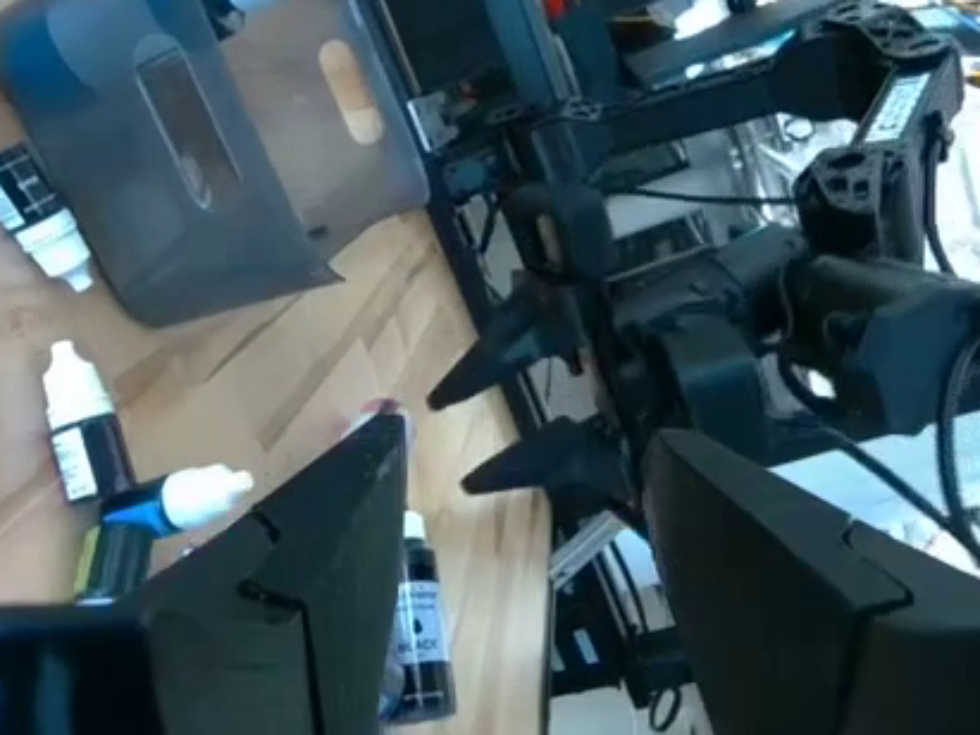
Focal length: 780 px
Which way, up or down in the wrist camera picture, should the jaws move so they point straight at the white cap seen at (203, 490)? down
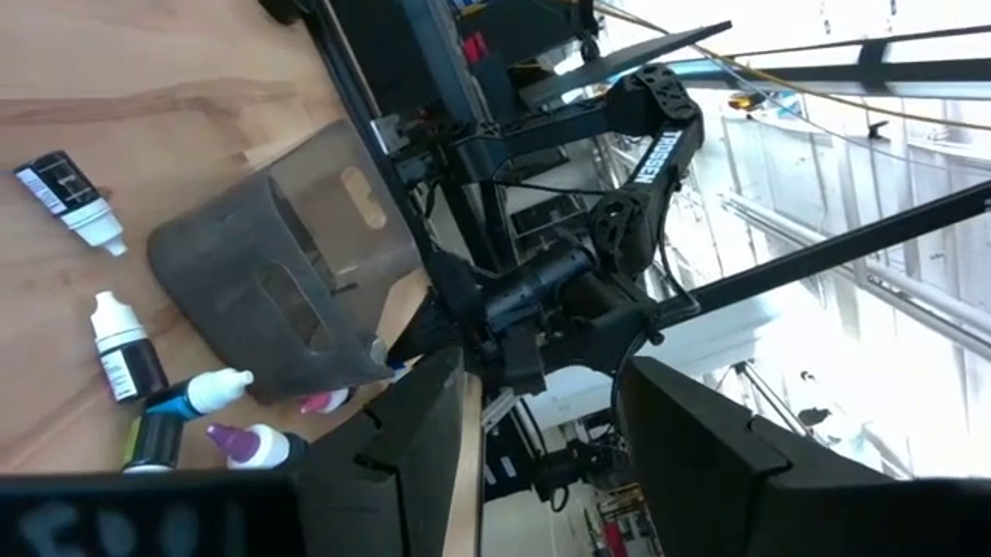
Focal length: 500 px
Which way, up or down in the wrist camera picture, should the jaws move so they point straight at the small dark food coloring bottle seen at (152, 446)? down
